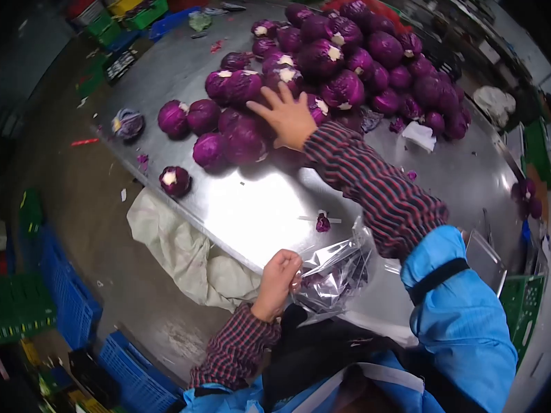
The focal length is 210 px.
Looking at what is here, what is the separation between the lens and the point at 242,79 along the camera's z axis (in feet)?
1.487

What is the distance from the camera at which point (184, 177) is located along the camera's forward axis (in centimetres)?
55.4

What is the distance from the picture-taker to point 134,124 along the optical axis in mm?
581

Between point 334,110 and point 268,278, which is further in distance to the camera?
point 334,110

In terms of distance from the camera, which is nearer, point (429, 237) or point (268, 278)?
point (429, 237)

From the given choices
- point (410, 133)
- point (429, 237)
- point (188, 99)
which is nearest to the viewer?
point (429, 237)

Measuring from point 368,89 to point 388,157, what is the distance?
24.0cm

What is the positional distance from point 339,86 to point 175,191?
0.502 metres

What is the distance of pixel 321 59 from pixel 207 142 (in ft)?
1.135

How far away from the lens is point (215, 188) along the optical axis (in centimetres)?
59.7

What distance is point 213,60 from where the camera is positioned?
683 mm

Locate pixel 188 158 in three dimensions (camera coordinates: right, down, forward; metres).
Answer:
(-0.278, -0.157, 0.631)

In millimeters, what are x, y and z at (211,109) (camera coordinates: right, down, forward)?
(-184, -283, 548)

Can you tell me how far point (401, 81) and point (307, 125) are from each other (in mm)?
447

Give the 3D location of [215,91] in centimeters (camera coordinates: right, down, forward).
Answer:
(-17.8, -34.6, 55.2)

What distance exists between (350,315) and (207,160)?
0.555 meters

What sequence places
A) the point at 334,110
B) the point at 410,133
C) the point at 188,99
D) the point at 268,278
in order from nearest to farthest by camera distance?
1. the point at 268,278
2. the point at 334,110
3. the point at 410,133
4. the point at 188,99

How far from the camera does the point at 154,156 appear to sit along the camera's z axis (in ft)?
2.067

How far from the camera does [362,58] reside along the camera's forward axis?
41.7 cm

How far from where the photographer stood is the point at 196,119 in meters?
0.541

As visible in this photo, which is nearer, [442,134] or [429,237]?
[429,237]

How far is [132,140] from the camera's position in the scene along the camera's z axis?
25.22 inches

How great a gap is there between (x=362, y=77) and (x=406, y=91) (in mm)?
187
